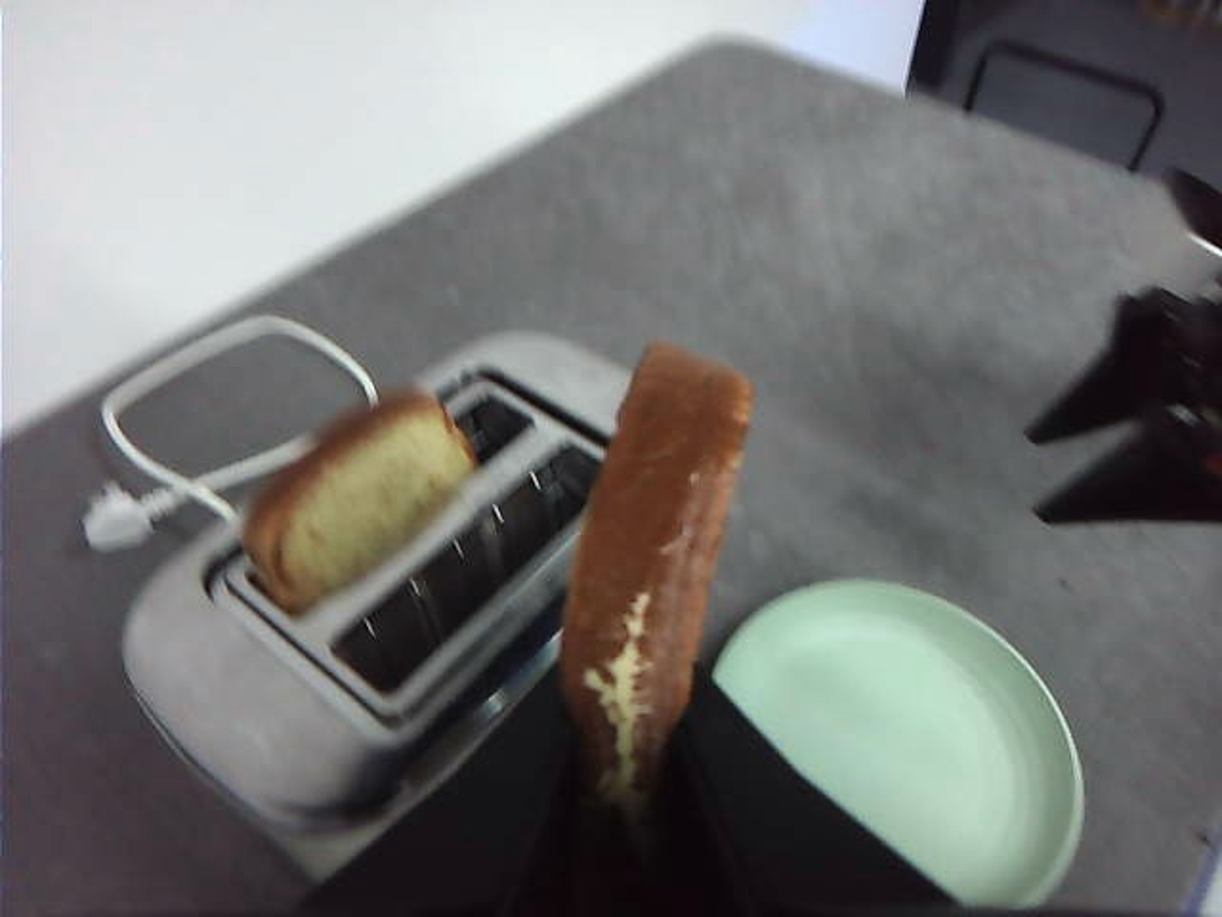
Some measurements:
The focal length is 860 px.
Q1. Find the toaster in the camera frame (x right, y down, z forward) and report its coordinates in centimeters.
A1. (-10.9, 9.4, 31.9)

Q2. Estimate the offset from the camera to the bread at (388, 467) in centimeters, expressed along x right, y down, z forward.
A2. (-10.0, 0.3, 36.5)

